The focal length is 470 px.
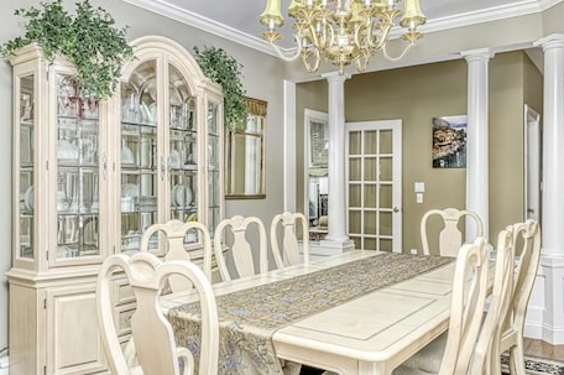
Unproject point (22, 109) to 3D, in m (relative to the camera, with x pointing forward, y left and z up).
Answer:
(2.93, 1.56, 0.47)

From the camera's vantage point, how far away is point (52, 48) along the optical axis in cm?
276

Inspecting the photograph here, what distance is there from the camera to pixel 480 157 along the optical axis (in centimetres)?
411

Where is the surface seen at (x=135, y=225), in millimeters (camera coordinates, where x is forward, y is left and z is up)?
(3306, 1005, -264)

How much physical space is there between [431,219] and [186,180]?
10.4ft

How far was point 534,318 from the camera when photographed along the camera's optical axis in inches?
149

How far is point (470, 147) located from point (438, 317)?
2760 mm

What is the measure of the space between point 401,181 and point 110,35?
12.7 feet

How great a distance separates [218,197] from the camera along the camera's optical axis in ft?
12.7

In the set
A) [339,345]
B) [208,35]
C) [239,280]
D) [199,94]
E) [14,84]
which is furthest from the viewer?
[208,35]

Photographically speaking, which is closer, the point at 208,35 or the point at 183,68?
the point at 183,68

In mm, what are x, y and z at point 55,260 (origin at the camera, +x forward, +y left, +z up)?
(2792, 1307, -422)

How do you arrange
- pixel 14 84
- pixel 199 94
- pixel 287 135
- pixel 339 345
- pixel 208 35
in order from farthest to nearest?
pixel 287 135 > pixel 208 35 > pixel 199 94 > pixel 14 84 > pixel 339 345

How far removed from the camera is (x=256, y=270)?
5010 mm

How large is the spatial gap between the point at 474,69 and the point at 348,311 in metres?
3.09

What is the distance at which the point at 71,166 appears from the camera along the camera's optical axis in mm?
2941

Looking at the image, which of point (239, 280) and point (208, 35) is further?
point (208, 35)

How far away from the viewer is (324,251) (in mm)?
4996

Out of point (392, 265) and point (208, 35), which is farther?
point (208, 35)

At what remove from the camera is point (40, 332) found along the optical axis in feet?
8.91

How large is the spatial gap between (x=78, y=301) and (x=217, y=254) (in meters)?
0.87

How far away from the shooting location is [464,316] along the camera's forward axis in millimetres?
1508

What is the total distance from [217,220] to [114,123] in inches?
46.1
